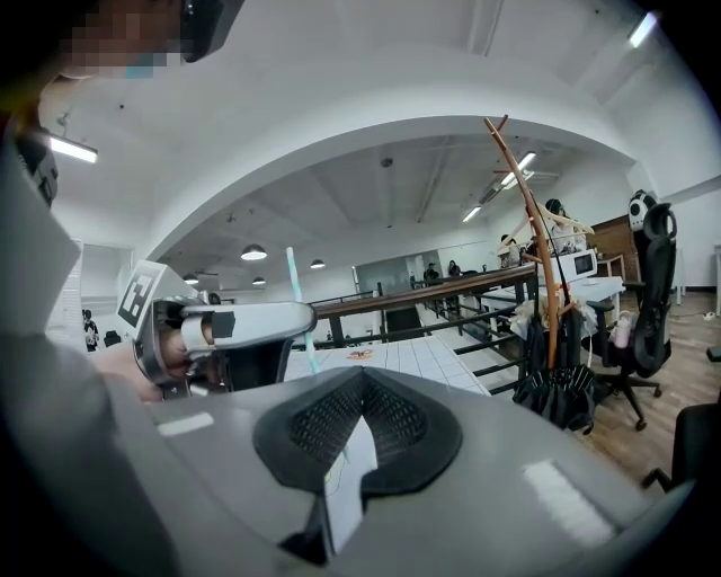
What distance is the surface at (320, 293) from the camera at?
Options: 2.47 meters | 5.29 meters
5.29 meters
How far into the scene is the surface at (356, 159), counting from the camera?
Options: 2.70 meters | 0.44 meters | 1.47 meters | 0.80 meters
2.70 meters
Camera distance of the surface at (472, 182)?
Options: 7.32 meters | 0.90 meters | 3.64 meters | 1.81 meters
3.64 meters
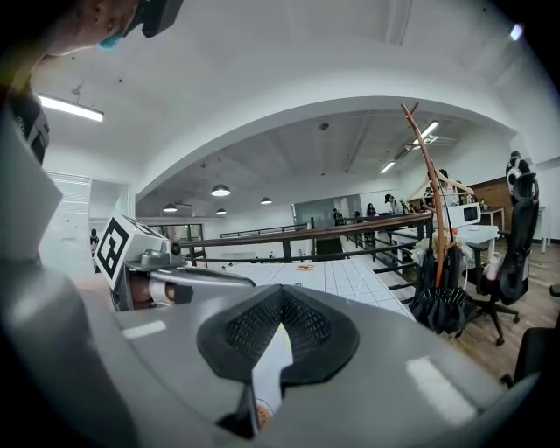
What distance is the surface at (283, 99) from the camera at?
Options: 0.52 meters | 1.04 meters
1.04 meters
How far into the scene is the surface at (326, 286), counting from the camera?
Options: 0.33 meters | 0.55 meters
0.55 meters
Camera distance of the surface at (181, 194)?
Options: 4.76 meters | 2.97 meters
4.76 meters
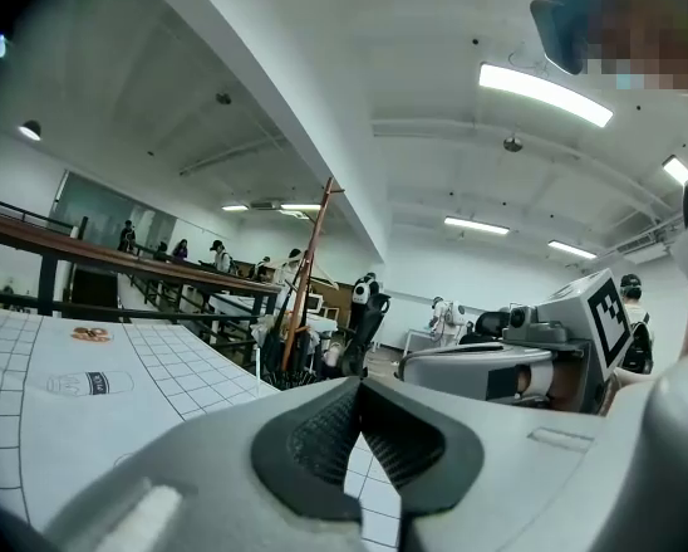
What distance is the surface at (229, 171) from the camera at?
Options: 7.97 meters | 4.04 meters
4.04 meters
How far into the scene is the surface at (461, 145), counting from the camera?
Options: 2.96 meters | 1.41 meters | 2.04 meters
2.04 meters
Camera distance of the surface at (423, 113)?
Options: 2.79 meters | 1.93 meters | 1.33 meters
1.93 meters
